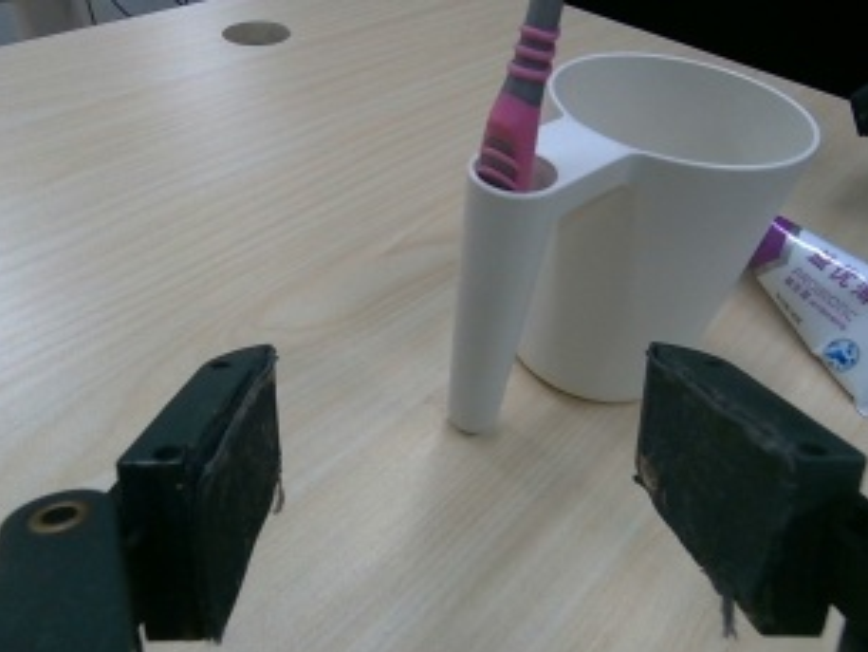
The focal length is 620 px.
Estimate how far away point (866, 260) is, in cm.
30.8
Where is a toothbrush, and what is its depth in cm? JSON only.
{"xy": [510, 135], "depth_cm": 12.9}
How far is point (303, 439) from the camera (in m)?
0.204
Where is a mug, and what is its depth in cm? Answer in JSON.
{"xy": [607, 254], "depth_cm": 17.5}
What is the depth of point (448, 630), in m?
0.164
